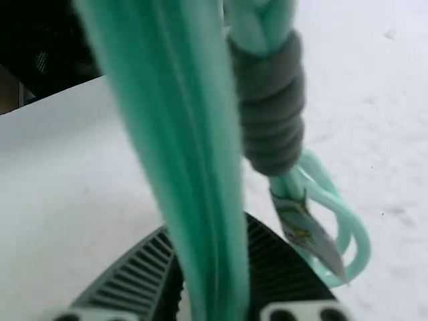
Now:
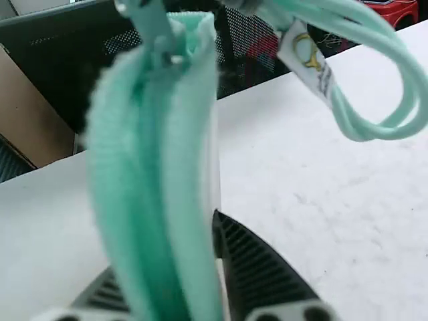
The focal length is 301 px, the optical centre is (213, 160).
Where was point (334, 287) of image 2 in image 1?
hidden
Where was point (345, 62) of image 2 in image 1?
[313, 19]
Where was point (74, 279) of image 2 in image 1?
[30, 260]
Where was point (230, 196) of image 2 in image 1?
hidden
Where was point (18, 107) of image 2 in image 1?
out of view
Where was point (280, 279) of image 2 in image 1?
on the gripper
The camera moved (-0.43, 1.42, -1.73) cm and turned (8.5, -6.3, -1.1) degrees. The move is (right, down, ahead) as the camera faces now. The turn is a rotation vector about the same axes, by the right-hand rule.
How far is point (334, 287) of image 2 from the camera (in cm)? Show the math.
Match in image 1: hidden, so can't triangulate
Depth ≈ 22.9 cm
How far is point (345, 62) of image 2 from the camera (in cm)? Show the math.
Match in image 1: (313, 19)
Lens distortion: small
With the camera's turn undone = (313, 19) rotated by (-8.5, 6.3, 1.1) degrees = (347, 68)
Disparity in y = 68 - 62 = 6 px, too small to triangulate
Depth ≈ 46.1 cm
